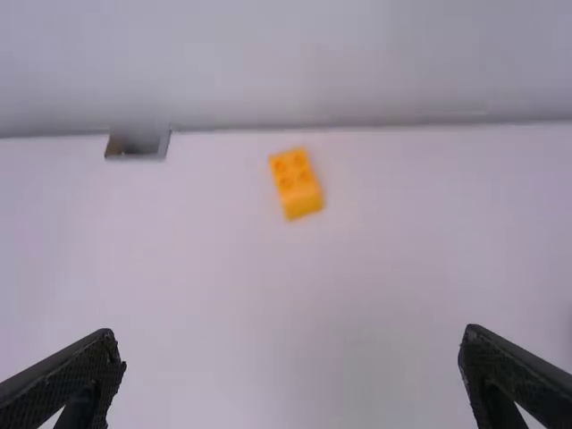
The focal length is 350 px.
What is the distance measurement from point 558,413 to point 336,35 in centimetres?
26.8

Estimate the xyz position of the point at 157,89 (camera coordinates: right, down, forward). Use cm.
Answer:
(-12.1, -12.1, 32.7)

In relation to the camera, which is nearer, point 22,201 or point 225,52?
point 225,52

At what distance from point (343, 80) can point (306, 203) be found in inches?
4.49

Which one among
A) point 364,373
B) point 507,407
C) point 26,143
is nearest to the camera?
point 507,407

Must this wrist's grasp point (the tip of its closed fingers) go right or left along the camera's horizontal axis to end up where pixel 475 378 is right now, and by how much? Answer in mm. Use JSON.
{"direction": "right", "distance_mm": 46}

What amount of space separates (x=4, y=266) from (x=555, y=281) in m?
0.450

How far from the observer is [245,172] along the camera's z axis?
32.1 centimetres

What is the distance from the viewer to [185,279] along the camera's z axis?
0.285 m

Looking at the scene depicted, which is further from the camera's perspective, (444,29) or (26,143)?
(26,143)

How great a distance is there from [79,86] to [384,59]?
0.279 m

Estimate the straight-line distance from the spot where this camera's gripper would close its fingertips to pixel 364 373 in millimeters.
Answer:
172

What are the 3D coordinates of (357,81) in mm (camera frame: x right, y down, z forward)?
(61, -119, 305)

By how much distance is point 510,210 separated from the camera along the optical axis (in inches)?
10.90

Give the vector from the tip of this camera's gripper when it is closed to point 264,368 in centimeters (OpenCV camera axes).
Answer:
(-1.7, 7.3, 15.6)

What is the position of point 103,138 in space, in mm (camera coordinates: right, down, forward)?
(-191, -83, 361)

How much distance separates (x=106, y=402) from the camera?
0.089 metres

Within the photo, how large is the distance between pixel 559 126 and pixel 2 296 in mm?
505

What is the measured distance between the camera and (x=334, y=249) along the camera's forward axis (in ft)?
0.921

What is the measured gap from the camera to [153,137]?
35.7 centimetres

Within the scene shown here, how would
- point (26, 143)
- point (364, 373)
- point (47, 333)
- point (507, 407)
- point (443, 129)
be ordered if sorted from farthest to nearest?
point (26, 143), point (443, 129), point (47, 333), point (364, 373), point (507, 407)

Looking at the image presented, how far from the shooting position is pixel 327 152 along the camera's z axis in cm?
32.0

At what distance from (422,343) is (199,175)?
232 millimetres

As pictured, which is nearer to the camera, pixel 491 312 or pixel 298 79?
pixel 491 312

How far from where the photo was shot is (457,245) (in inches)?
10.65

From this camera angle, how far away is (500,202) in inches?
11.05

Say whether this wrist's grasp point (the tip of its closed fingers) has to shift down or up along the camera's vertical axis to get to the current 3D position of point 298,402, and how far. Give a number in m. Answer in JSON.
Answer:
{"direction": "down", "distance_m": 0.091}
